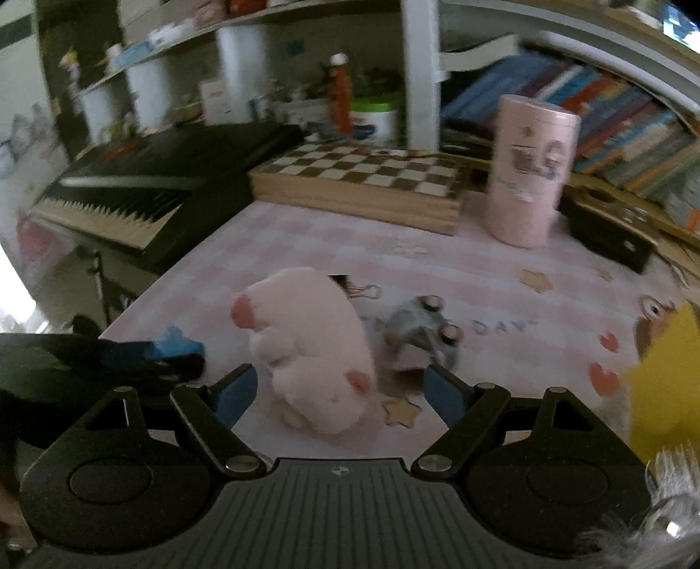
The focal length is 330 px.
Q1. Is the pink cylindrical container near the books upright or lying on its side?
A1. It is standing upright.

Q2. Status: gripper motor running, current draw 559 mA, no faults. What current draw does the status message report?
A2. The reported current draw is 559 mA.

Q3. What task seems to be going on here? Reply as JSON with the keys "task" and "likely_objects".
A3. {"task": "reaching toward items on a table, probably to pick one up", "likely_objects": ["pink plush toy", "small grey object"]}

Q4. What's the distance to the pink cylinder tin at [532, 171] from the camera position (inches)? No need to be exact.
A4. 11

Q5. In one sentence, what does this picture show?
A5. A two-fingered gripper is in front of a table with a pink checked cover, holding a pale pink plush toy, a small grey object and other items, with a keyboard instrument and shelves of books behind.

